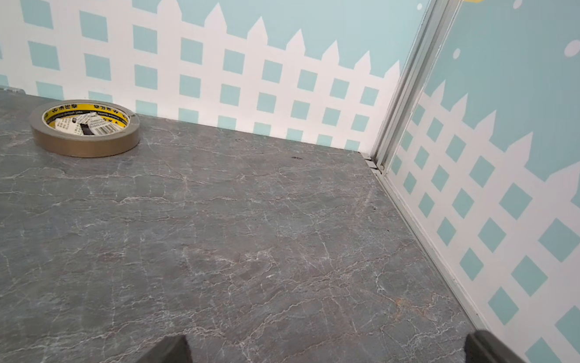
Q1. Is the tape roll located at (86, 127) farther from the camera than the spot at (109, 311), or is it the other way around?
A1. The tape roll located at (86, 127)

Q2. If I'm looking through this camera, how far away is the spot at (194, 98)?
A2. About 0.513 m

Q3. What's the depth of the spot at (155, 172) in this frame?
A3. About 0.358 m

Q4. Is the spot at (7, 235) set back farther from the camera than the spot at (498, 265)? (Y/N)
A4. N

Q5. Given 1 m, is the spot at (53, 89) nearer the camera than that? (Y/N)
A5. Y

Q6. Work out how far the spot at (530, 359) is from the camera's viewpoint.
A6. About 0.263 m

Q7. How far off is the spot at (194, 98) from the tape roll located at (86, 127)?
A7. About 0.172 m

